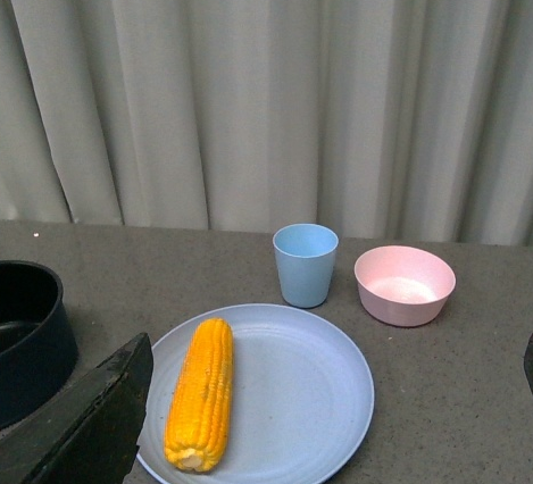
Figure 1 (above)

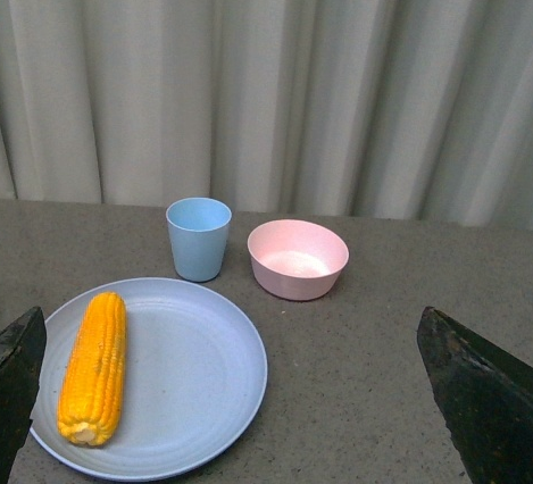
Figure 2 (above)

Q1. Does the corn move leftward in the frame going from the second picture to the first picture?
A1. No

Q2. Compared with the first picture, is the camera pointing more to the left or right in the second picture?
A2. Right

